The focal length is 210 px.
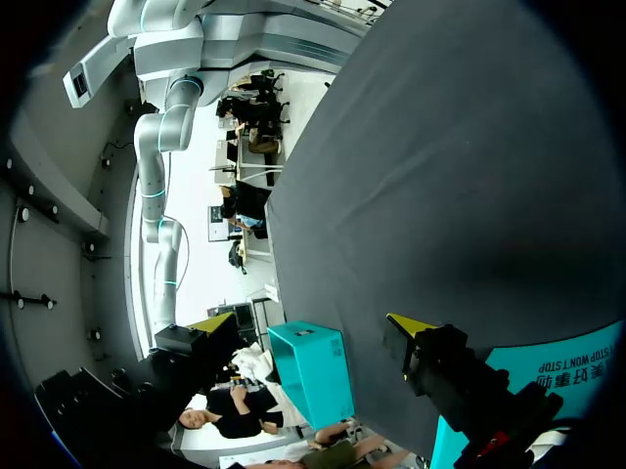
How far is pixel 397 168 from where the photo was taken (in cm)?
31.7

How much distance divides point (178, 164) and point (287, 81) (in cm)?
247.1

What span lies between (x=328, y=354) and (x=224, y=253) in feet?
9.60

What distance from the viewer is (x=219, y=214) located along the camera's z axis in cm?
316.5

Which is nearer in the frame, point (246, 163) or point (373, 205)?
point (373, 205)

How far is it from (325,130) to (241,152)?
10.092 feet

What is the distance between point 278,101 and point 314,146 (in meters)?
3.73

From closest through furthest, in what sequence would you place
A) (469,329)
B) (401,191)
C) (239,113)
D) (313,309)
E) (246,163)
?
(469,329), (401,191), (313,309), (239,113), (246,163)

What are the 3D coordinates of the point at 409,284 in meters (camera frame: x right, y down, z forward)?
(0.165, 0.077, 0.315)

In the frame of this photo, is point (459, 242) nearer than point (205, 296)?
Yes

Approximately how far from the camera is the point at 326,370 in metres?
0.47

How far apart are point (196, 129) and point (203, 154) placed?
72.3 cm

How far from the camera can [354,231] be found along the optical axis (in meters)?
0.45

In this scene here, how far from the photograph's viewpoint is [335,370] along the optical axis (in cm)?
48.3

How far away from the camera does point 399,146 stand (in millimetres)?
304

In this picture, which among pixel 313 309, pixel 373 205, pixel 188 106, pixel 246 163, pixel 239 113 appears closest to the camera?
pixel 373 205

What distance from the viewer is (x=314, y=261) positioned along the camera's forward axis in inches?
25.44

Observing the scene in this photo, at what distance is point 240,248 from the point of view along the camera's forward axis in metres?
2.82

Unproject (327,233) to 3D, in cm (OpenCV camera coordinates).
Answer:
(4.3, -1.7, 56.2)

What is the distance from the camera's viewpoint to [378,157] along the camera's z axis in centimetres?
35.6

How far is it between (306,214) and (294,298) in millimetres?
380

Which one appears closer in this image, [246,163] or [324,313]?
[324,313]

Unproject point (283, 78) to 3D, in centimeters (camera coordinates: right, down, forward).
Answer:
(-53.9, -307.8, 305.0)
